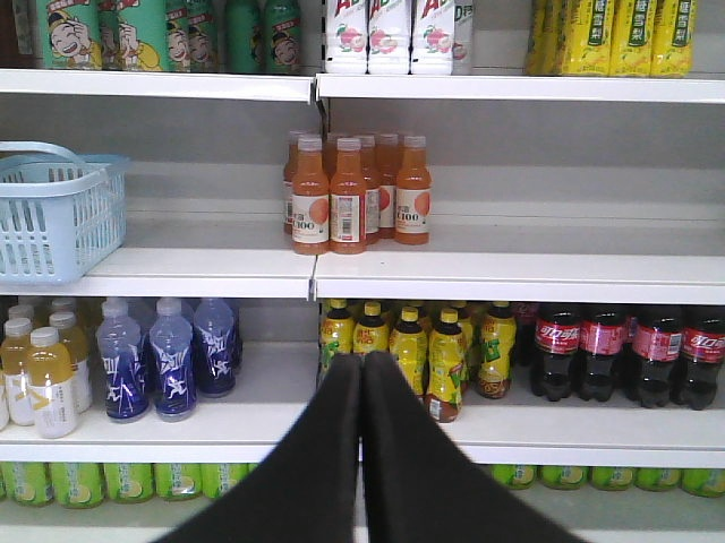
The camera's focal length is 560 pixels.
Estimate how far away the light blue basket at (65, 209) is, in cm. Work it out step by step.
True size ≈ 18.6 cm
Edge pixels: (65, 148), (65, 282)
Size in pixels = 282 − 148 = 134 px
Distance from the camera = focal length × true size ÷ size in pixels = 560 × 18.6 ÷ 134 = 77.7 cm
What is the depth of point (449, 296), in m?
0.86
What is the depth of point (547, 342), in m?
1.04
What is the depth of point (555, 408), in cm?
105.0
